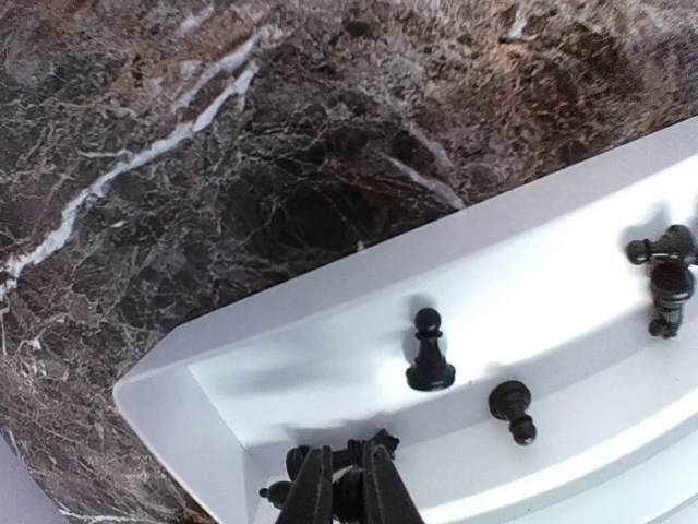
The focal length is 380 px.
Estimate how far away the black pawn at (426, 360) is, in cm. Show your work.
Physical size ≈ 2.4 cm
Opposite edges: (414, 316), (435, 390)
Size in pixels = √((435 − 414)² + (390 − 316)²) = 77 px
Depth = focal length × physical size / size in pixels = 380 × 2.4 / 77 = 11.8 cm
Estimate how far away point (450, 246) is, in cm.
8.8
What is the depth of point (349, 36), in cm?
9.1
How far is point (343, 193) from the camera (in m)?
0.106
